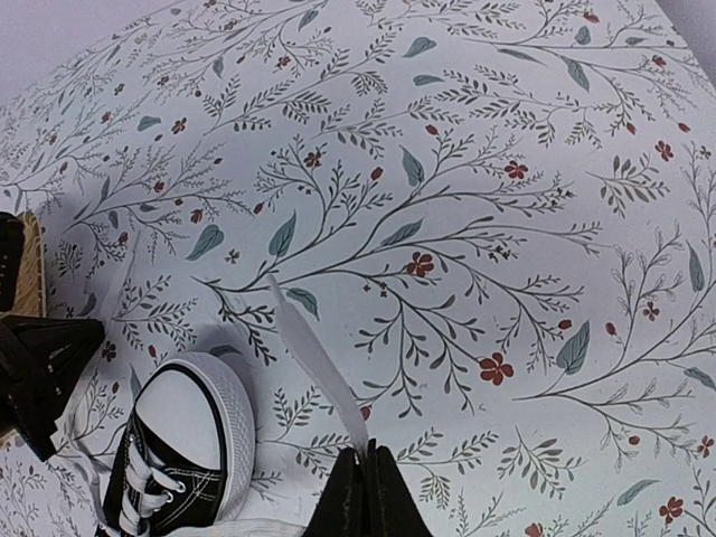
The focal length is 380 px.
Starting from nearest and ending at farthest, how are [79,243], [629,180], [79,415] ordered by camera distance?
[629,180] < [79,415] < [79,243]

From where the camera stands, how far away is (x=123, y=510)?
0.543ft

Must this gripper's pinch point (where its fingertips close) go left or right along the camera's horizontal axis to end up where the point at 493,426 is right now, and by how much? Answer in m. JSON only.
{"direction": "right", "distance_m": 0.074}

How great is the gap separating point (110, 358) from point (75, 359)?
0.032 meters

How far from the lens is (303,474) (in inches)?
7.98

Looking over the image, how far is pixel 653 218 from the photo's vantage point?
202mm

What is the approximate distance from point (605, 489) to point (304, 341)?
206mm

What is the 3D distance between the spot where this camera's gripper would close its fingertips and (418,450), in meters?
0.119

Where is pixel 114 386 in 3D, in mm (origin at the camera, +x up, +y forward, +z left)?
(-92, 242, 188)

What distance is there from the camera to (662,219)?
0.200m

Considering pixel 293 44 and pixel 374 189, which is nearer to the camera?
pixel 374 189

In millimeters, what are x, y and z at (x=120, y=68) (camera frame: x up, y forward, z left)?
(238, 354, 288)

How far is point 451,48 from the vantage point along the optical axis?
26.6 cm

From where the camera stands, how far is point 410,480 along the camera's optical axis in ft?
0.628

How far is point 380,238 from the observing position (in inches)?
9.18

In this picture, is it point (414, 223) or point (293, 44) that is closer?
point (414, 223)

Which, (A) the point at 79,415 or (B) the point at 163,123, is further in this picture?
(B) the point at 163,123

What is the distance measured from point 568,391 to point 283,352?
6.73 inches

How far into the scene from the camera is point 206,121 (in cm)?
29.1

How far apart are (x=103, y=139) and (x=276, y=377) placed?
310 mm

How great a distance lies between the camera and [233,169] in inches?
10.65

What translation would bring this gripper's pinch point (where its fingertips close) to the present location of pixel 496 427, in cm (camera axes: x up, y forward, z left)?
(-3.8, 9.7, -7.5)

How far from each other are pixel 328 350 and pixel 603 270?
0.576 feet

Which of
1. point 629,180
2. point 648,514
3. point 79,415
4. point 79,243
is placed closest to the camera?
point 648,514

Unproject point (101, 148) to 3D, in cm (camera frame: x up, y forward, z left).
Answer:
(12.1, 31.7, 26.5)

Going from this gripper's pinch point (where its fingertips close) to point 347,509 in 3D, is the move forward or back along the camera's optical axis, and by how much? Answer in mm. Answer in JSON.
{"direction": "back", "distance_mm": 29}

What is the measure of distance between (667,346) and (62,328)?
1.307ft
